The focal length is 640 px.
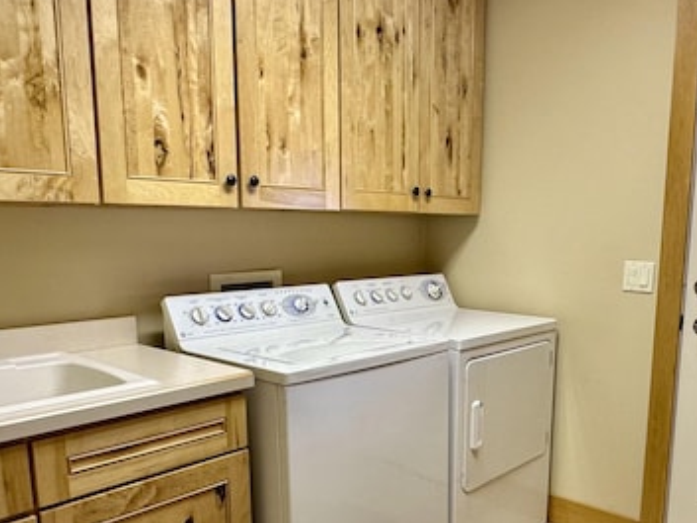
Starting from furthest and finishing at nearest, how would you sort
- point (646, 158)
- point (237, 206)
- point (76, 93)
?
point (646, 158) > point (237, 206) > point (76, 93)

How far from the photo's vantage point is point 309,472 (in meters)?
1.67

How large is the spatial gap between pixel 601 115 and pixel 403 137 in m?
0.76

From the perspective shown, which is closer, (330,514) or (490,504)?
(330,514)

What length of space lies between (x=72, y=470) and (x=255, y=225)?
127 centimetres

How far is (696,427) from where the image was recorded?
7.31ft

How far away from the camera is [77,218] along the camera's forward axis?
6.60ft

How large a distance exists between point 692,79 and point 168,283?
1.93 metres

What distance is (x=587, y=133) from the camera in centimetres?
249

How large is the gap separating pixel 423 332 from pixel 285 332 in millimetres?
483

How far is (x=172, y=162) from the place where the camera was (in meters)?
1.82

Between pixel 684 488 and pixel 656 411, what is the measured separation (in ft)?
1.02

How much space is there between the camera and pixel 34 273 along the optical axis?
75.9 inches

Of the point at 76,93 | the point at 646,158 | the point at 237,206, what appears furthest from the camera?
the point at 646,158

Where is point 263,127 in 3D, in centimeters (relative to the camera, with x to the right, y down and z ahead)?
(-25, -40, 202)

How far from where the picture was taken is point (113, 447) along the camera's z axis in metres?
1.43

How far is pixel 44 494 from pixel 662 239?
209 centimetres

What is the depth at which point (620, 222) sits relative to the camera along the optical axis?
2.40m

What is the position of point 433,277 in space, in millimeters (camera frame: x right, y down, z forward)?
(393, 79, 2901)

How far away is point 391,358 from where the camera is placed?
6.17 ft

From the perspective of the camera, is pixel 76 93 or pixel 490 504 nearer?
pixel 76 93

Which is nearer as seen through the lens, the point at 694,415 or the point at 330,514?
the point at 330,514

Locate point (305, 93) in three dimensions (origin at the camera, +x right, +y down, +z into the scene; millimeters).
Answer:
(-131, -524, 2126)
